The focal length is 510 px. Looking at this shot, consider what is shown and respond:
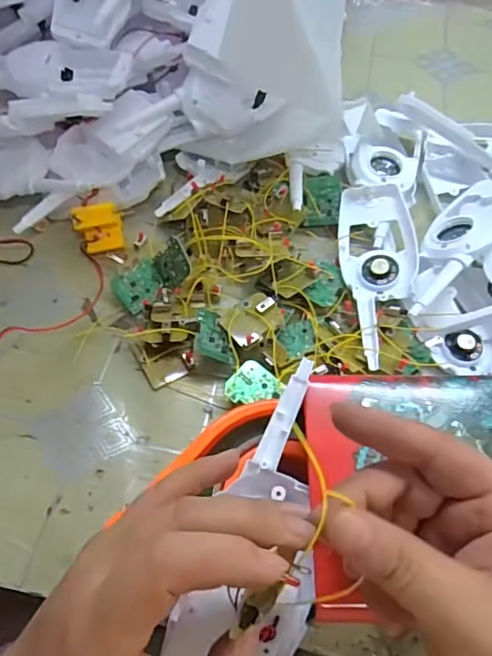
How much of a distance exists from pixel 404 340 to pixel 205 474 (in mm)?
222

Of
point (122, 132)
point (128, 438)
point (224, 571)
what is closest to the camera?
point (224, 571)

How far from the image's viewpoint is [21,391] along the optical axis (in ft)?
1.225

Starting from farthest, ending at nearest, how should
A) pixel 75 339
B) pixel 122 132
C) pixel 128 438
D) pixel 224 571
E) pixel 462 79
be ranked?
pixel 462 79
pixel 122 132
pixel 75 339
pixel 128 438
pixel 224 571

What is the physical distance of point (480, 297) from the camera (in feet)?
1.316

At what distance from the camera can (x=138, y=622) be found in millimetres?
160

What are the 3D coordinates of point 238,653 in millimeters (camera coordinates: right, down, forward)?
(-3, 115, 182)

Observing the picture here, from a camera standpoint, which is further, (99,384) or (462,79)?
(462,79)

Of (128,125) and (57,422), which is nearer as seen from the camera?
(57,422)

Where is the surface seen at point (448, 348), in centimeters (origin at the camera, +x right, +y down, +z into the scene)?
(15.2, 1.5, 38.7)

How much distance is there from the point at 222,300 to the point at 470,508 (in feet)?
0.868

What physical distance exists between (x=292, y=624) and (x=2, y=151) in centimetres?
41.4

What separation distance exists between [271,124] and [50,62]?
0.623 ft

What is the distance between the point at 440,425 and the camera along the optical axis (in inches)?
10.48

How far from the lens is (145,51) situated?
17.94 inches

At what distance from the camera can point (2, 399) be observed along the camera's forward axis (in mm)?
370

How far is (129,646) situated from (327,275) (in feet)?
1.001

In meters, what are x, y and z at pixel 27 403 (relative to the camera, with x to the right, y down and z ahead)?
(-0.156, 0.054, 0.369)

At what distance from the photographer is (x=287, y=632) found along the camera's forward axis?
23.8 cm

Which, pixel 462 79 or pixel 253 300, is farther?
pixel 462 79

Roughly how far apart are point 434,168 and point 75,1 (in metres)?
0.358

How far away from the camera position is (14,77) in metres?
0.417

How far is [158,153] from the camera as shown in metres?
0.457
